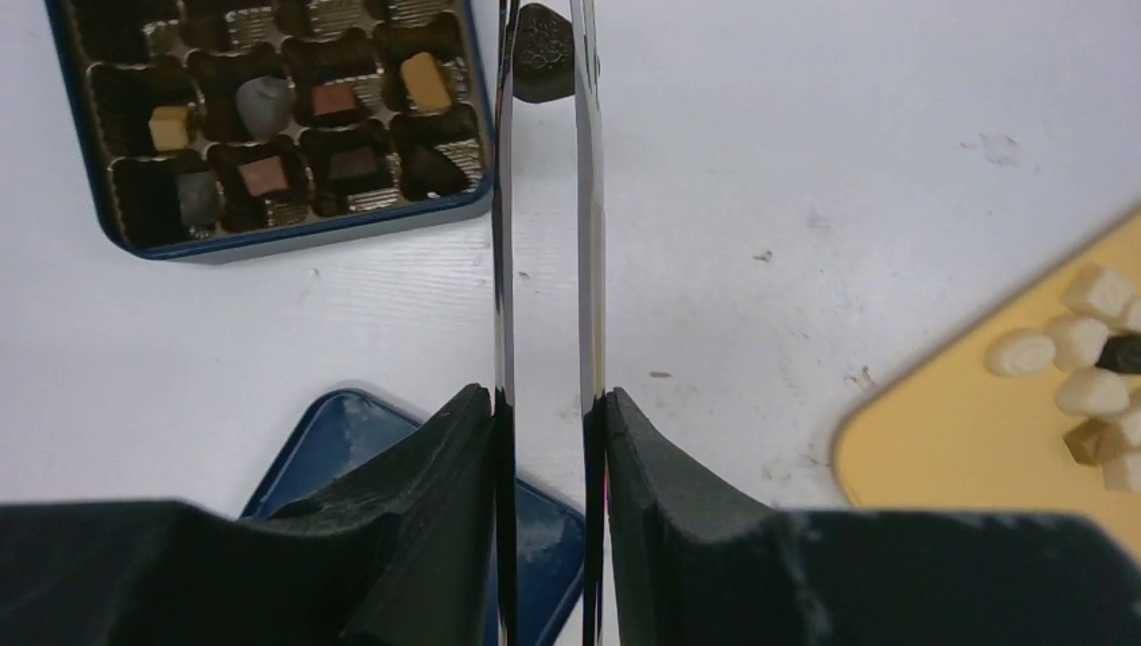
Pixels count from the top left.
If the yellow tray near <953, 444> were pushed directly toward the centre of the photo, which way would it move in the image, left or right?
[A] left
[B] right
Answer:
A
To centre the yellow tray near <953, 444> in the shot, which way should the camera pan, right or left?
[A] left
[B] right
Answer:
B
